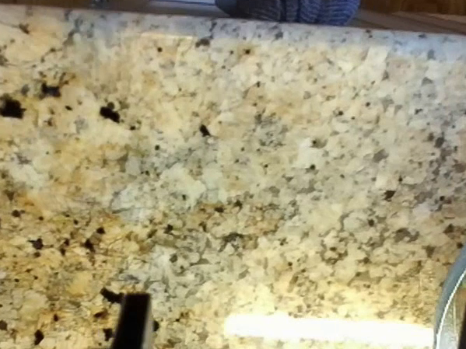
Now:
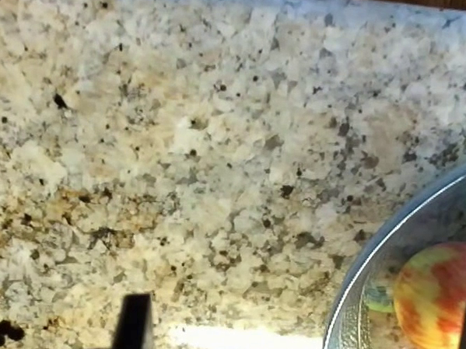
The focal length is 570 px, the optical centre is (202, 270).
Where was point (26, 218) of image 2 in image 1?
[169, 228]
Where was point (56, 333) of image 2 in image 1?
[186, 324]
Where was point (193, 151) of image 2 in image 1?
[312, 166]
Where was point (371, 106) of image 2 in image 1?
[462, 122]
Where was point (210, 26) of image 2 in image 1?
[333, 64]
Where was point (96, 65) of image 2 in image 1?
[236, 100]
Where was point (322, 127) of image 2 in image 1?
[421, 141]
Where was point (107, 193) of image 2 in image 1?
[238, 204]
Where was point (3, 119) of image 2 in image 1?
[156, 147]
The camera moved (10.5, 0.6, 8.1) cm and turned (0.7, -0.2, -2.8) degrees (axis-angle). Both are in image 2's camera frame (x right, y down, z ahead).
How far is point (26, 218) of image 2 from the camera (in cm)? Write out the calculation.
In image 1: (169, 228)
Lens distortion: small
With the camera's turn undone = (169, 228) rotated by (-0.7, 0.2, 2.8) degrees = (173, 233)
Disparity in x = 173 − 26 = 147 px
Pixels from centre = 173 − 202 = -29 px
Depth = (focal length × move right − pixels from centre × move ahead) ÷ disparity = (570 × 10.5 − (-29) × 8.1) ÷ 147 = (5985 − (-234.9)) ÷ 147 = 6219.9 ÷ 147 = 42.3 cm
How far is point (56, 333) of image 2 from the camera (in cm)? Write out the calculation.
In image 1: (186, 324)
Lens distortion: small
With the camera's turn undone = (186, 324) rotated by (-0.7, 0.2, 2.8) degrees = (185, 330)
Disparity in x = 185 − 56 = 129 px
Pixels from centre = 185 − 202 = -17 px
Depth = (focal length × move right − pixels from centre × move ahead) ÷ disparity = (570 × 10.5 − (-17) × 8.1) ÷ 129 = (5985 − (-137.7)) ÷ 129 = 6122.7 ÷ 129 = 47.5 cm
